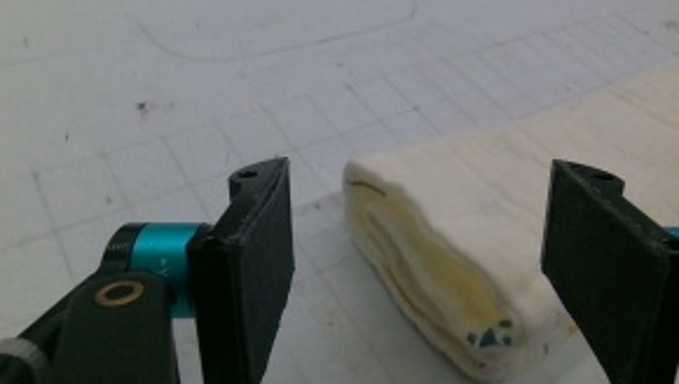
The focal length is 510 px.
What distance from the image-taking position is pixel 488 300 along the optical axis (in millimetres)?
118

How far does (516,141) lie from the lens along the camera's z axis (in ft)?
0.56

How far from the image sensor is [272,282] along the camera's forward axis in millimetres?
91

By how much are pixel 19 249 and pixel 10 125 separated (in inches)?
2.02

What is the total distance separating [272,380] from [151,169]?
0.265 ft

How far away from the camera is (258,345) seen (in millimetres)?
82

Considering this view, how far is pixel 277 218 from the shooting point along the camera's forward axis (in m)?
0.09

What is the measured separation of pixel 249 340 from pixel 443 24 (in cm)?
23.1

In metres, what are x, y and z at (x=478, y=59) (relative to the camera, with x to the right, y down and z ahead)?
(0.070, -0.067, 0.249)

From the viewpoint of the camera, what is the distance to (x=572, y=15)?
0.30 meters

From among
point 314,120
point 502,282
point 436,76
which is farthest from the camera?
point 436,76

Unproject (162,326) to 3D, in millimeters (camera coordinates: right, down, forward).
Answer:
(-21, 16, 63)

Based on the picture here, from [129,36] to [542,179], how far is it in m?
0.17

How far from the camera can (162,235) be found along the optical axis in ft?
0.27

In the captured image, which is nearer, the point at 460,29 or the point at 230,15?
the point at 230,15

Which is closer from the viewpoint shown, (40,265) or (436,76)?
(40,265)

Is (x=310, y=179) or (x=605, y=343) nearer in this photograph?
(x=605, y=343)

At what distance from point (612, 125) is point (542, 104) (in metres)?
0.05

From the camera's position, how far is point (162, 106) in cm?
19.0

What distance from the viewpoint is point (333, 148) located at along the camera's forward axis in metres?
0.19

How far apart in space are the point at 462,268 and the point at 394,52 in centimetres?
14.6

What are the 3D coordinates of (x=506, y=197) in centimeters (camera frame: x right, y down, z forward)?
(5.0, 0.2, 14.9)

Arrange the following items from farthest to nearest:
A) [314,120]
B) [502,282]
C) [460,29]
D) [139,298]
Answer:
[460,29] > [314,120] > [502,282] > [139,298]
